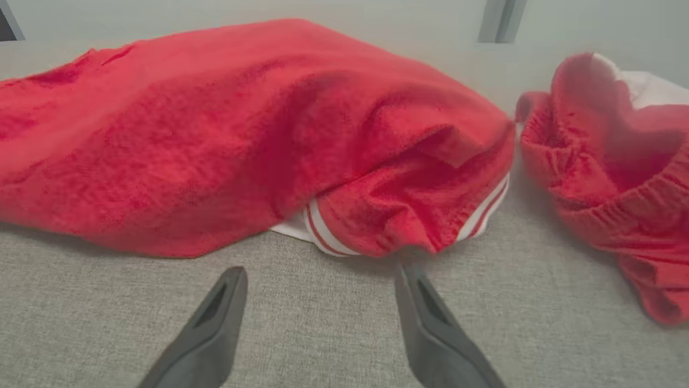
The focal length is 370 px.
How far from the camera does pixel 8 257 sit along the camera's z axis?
0.566ft

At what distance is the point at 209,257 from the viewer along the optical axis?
173mm

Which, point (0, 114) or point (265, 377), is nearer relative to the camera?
point (265, 377)

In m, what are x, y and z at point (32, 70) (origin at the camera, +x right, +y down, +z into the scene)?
(-0.300, -0.120, 0.342)

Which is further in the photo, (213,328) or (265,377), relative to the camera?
(265,377)

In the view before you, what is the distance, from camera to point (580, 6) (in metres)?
0.684

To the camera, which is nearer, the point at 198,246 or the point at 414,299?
the point at 414,299

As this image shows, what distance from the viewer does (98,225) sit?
156 millimetres

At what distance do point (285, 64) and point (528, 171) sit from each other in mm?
129

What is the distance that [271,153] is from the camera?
15.6cm

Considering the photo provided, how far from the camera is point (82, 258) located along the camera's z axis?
0.172 metres

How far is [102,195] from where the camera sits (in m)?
0.155

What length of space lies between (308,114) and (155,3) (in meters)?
0.766

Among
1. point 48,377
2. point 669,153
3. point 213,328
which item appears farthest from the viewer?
point 669,153

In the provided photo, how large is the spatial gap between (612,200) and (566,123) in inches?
2.28

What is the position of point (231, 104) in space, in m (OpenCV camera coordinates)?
(-0.047, -0.036, 0.153)

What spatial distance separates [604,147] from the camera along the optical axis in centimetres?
19.8

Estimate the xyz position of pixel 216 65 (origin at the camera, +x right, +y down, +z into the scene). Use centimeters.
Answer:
(-5.5, -5.4, 15.9)

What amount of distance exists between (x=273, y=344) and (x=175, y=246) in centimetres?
6.7

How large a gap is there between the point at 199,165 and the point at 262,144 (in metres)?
0.028

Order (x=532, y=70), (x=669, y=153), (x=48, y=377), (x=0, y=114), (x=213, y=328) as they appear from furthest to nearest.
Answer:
(x=532, y=70)
(x=0, y=114)
(x=669, y=153)
(x=48, y=377)
(x=213, y=328)

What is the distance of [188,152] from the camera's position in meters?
0.152

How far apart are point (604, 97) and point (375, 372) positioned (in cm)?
18.3
